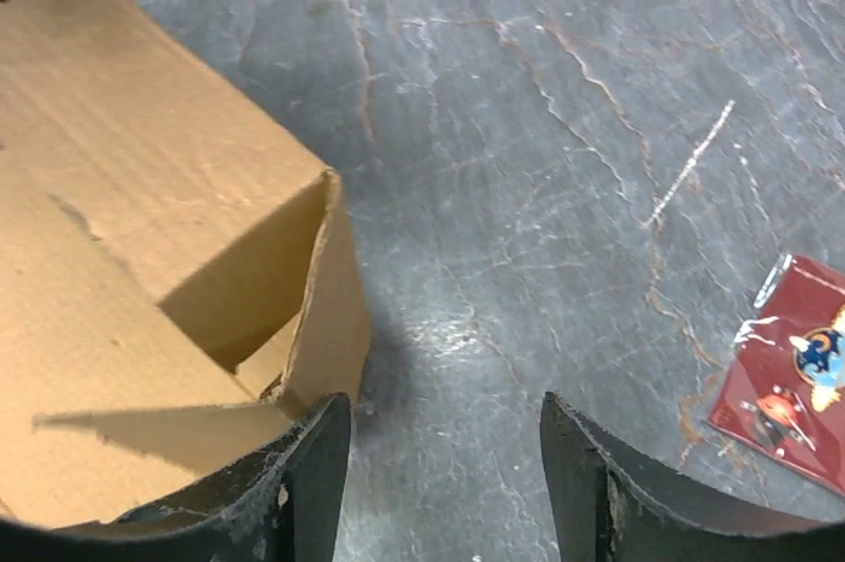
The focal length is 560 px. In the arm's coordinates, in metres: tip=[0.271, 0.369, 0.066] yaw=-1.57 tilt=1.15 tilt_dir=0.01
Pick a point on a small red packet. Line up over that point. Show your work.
Small red packet: at (824, 375)
Spot straight below the gripper: (449, 430)
Error right in the picture ≈ 0.131 m
Error up in the picture ≈ 0.016 m
Picture right, in the arm's axes = (cos(yaw), sin(yaw)) = (cos(-1.57), sin(-1.57)) = (0.001, -1.000)
Picture up, in the arm's axes = (-sin(yaw), cos(yaw)) = (1.000, 0.001)
Move = error right × picture right + error up × picture up = 0.131 × (0.001, -1.000) + 0.016 × (1.000, 0.001) = (0.016, -0.131) m
Target = tip + move = (0.271, 0.369) + (0.016, -0.131) = (0.287, 0.238) m
Length of the move = √(0.016² + (-0.131)²) = 0.132 m
Already lined up (within 0.02 m)? 0.132 ≥ 0.02, so no
